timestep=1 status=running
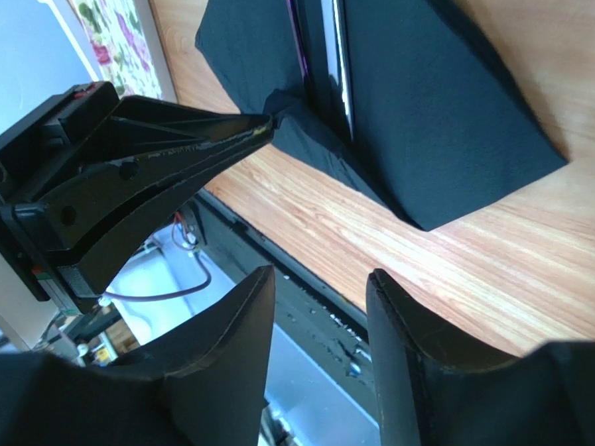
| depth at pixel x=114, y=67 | 0.58 m |
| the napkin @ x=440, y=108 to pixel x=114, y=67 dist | 0.53 m |
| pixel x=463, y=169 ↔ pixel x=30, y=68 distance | 0.72 m |
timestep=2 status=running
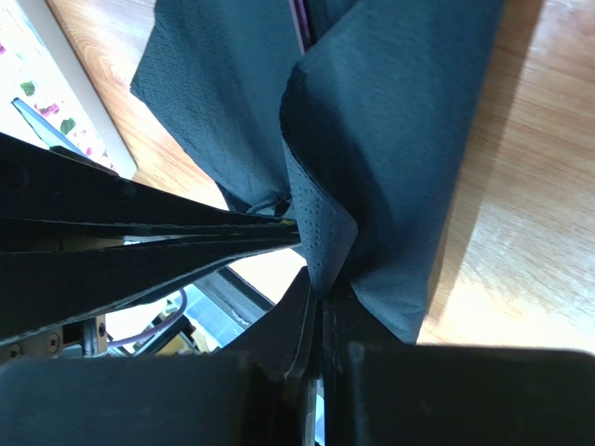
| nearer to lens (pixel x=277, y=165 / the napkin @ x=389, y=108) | The napkin @ x=389, y=108 |
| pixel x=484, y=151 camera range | 0.10 m |
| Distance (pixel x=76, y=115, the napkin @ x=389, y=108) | 0.39 m |
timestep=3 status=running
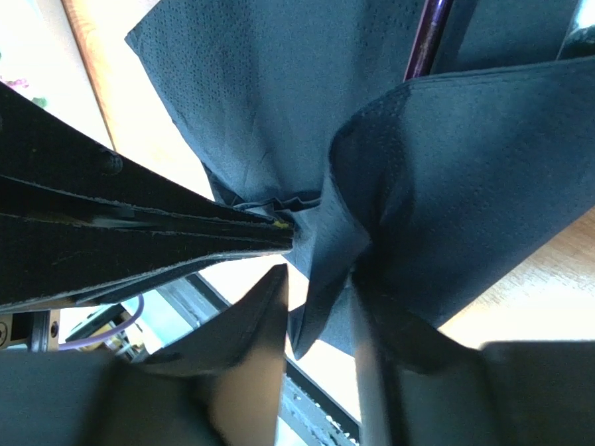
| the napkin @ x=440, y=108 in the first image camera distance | 0.18 m |
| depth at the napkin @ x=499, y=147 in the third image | 0.08 m |
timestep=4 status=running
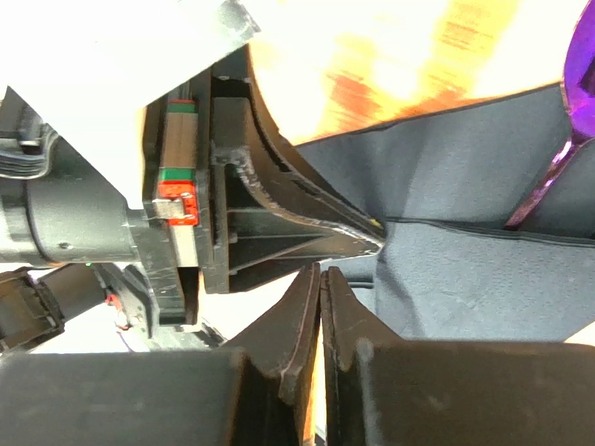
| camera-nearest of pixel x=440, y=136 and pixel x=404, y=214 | Pixel x=440, y=136 |
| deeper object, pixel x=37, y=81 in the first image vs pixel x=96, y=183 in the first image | Pixel x=37, y=81 in the first image |
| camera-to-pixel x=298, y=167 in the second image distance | 0.12 m |
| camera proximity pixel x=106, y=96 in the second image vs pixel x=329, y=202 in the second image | Pixel x=329, y=202 in the second image |
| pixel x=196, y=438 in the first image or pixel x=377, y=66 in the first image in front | Pixel x=196, y=438 in the first image |
